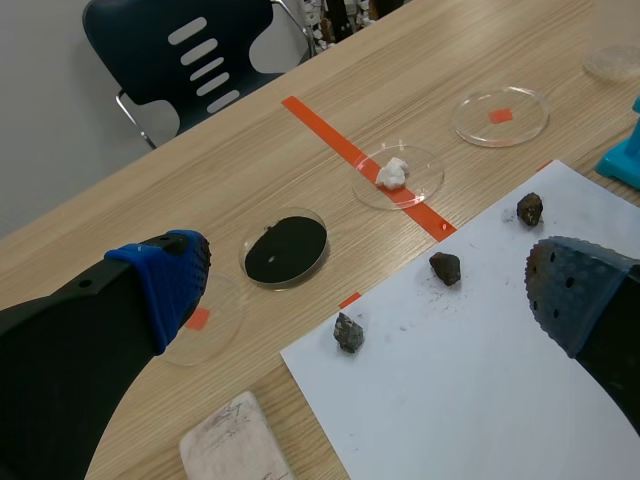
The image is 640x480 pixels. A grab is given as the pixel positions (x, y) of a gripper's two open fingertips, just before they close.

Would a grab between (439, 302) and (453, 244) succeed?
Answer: Yes

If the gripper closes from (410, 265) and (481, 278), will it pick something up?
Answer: Yes

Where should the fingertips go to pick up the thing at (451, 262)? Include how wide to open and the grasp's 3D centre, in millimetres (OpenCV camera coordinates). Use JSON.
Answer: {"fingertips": [[417, 272], [474, 270]], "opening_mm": 44, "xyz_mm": [97, 19, 313]}

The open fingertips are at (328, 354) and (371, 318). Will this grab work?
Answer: Yes

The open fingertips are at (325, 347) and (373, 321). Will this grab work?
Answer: Yes

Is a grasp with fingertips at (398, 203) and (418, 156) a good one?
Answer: No

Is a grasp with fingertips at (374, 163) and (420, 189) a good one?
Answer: Yes

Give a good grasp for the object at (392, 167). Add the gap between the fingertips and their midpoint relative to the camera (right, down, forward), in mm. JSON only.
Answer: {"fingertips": [[375, 205], [411, 149]], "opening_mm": 80, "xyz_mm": [70, -70, 390]}

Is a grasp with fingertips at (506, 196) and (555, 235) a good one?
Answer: Yes

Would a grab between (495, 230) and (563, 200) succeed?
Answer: Yes

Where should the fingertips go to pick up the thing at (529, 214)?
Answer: [[502, 210], [554, 218]]

